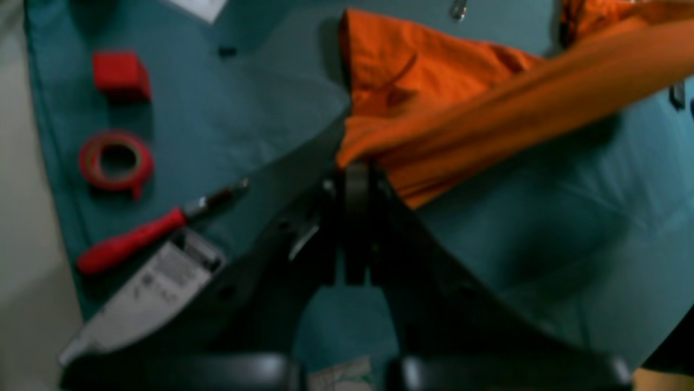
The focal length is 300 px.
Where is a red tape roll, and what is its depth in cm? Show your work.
Position in the image: (131, 180)
Edge pixels: (107, 190), (125, 132)
Size in pixels = √((125 - 107)² + (190 - 132)²) = 61 px
Physical size ≈ 5.1 cm
Distance from the camera = focal length · physical size / size in pixels = 300 · 5.1 / 61 = 25.1 cm
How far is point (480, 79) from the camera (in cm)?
33.4
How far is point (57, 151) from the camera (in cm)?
24.3
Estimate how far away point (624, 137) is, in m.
0.406
